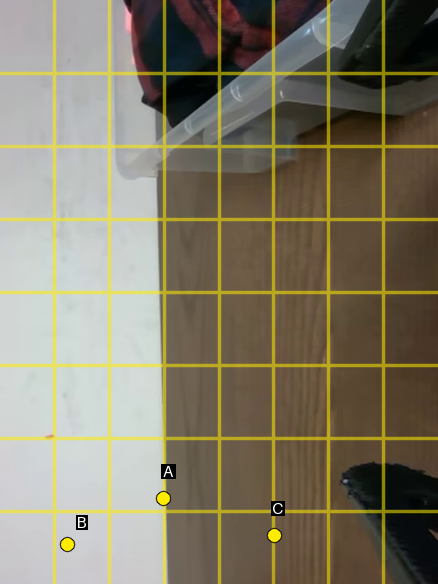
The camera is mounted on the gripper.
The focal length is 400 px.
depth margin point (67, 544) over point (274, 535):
16.3 centimeters.
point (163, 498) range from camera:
64.0 centimeters.
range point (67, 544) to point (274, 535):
33.7 centimeters.
